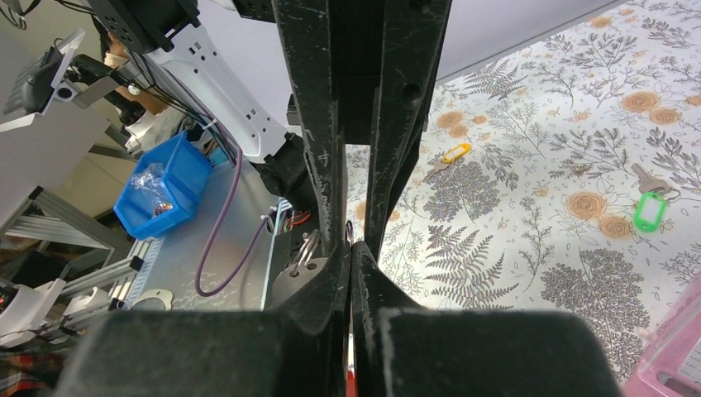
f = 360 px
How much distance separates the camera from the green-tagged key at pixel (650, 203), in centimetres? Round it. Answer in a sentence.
From the viewpoint of this photo, the green-tagged key at pixel (650, 203) is 38 centimeters away.
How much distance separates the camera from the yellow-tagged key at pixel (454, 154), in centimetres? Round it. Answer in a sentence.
From the viewpoint of this photo, the yellow-tagged key at pixel (454, 154) is 57 centimeters away.
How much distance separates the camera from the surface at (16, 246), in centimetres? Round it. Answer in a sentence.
From the viewpoint of this photo, the surface at (16, 246) is 236 centimeters away.
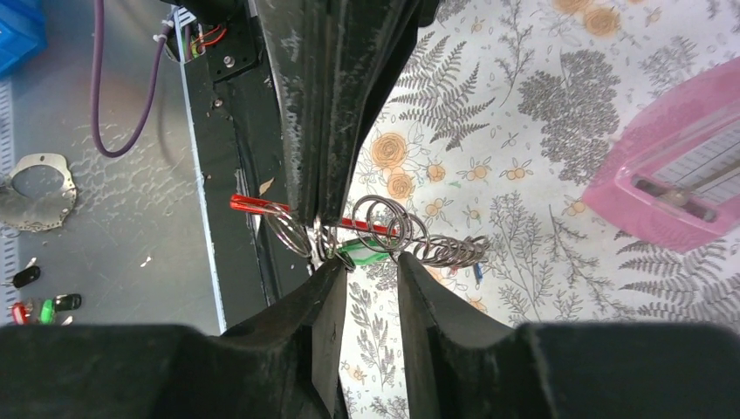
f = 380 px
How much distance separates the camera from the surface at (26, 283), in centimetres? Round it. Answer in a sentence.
From the viewpoint of this photo, the surface at (26, 283) is 54 centimeters away.
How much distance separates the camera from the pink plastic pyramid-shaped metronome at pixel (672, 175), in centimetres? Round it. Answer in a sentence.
From the viewpoint of this photo, the pink plastic pyramid-shaped metronome at pixel (672, 175) is 25 centimeters away.
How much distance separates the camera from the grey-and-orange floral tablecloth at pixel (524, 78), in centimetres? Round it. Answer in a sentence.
From the viewpoint of this photo, the grey-and-orange floral tablecloth at pixel (524, 78) is 38 centimeters away.
